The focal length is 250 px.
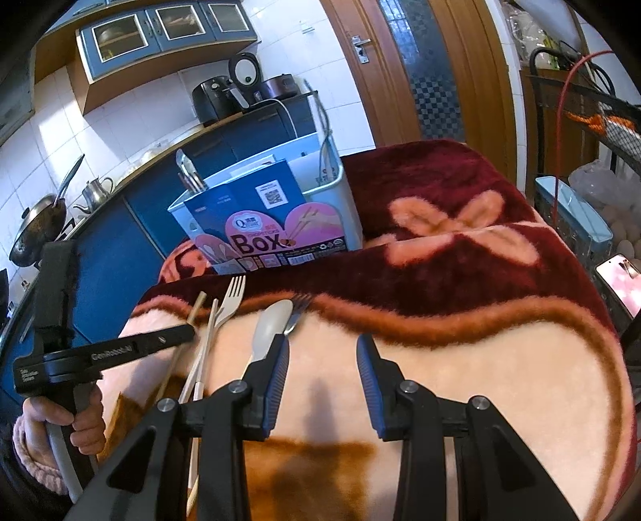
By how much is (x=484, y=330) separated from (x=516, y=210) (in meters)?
0.17

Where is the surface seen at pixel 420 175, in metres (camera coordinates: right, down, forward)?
(0.137, -0.143, 0.302)

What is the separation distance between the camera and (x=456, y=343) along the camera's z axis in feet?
0.43

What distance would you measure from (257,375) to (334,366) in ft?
0.25

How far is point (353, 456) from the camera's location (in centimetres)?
10.6

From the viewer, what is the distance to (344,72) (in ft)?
3.37

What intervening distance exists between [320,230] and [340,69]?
1399 millimetres

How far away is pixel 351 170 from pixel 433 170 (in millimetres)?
145

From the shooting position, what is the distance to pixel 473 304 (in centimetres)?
14.6

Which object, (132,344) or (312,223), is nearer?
(132,344)

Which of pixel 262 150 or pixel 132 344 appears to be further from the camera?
pixel 262 150

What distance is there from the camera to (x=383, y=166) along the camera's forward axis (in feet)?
1.19

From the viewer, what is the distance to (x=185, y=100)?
0.99 meters

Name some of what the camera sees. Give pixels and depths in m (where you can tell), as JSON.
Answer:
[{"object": "held chopstick", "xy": [196, 309], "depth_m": 0.249}, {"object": "fork", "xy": [232, 297], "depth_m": 0.238}, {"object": "spoon", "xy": [273, 325], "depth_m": 0.181}, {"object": "box", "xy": [265, 217], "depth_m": 0.208}, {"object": "phone", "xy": [619, 281]}, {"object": "fleece blanket", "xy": [461, 321], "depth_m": 0.141}]

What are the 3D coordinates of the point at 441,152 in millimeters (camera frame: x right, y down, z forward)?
(202, -212, 340)

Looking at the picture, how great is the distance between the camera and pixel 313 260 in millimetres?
243

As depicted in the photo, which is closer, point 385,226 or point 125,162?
point 385,226

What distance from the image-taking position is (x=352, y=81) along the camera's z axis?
41.61 inches
